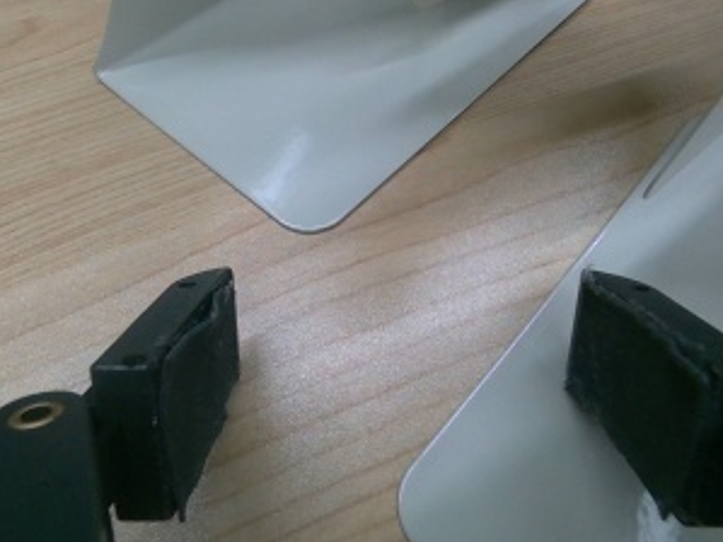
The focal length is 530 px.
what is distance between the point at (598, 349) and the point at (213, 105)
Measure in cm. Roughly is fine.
11 centimetres.
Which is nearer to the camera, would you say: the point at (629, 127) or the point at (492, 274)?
The point at (492, 274).
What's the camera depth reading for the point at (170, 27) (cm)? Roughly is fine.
16 centimetres.
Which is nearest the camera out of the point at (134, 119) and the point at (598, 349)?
The point at (598, 349).
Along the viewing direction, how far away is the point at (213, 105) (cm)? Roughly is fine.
14 centimetres.
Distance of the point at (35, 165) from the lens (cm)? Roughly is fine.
13 centimetres.
